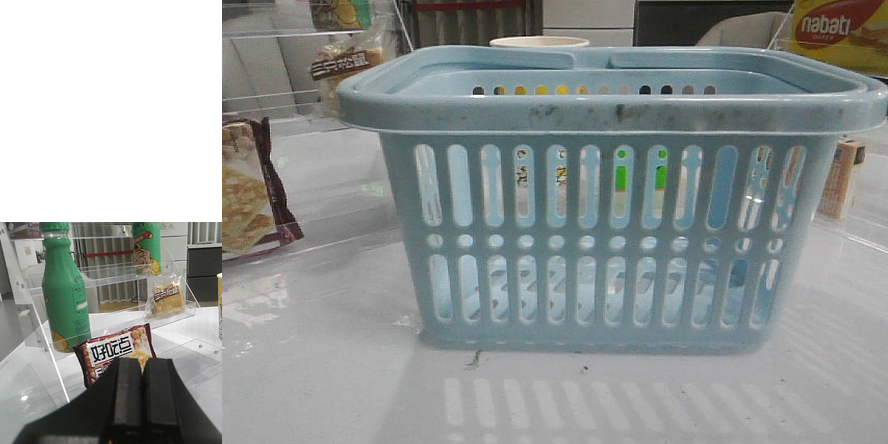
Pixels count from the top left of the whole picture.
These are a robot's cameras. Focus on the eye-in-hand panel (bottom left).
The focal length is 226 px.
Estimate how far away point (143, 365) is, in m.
0.40
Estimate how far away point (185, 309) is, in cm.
53.0
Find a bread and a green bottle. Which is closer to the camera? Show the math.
Bread: pixel (167, 298), depth ≈ 49.3 cm
Green bottle: pixel (64, 300), depth ≈ 35.2 cm
Compare the depths: 35.2 < 49.3
Answer: green bottle
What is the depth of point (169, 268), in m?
0.57
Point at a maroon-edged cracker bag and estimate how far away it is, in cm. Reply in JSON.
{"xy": [117, 354], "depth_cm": 37.2}
